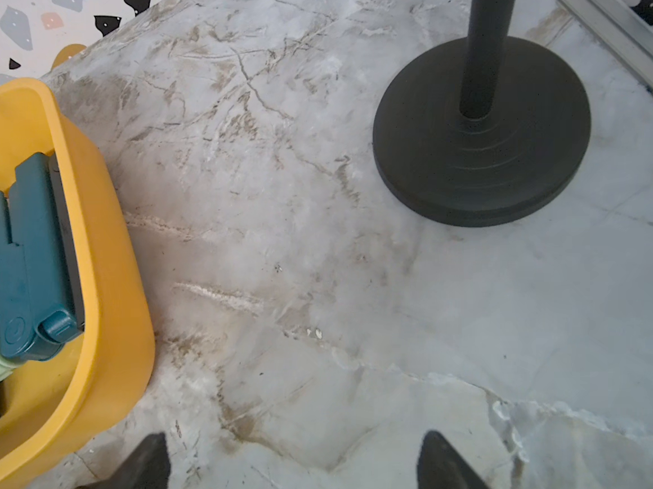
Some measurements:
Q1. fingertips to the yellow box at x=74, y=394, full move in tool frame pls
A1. 9.9 cm left, then 4.5 cm down, then 5.8 cm forward

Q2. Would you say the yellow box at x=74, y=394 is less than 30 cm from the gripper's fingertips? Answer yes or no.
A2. yes

